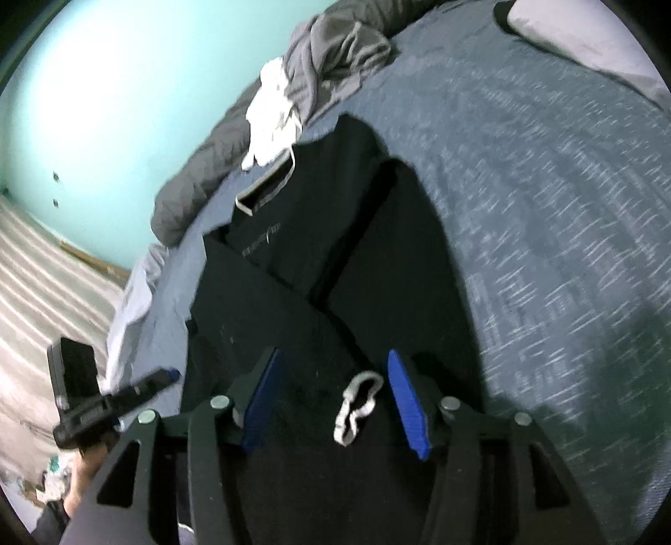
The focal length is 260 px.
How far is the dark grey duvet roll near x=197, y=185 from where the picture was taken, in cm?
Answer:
89.9 centimeters
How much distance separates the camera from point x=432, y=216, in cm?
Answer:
16.9 centimeters
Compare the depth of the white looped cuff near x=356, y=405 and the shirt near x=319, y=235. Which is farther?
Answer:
The shirt
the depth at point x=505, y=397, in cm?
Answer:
9.2 centimeters
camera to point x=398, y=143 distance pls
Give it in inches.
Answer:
9.7 inches
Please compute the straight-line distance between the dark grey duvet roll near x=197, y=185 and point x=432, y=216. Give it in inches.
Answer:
41.0 inches
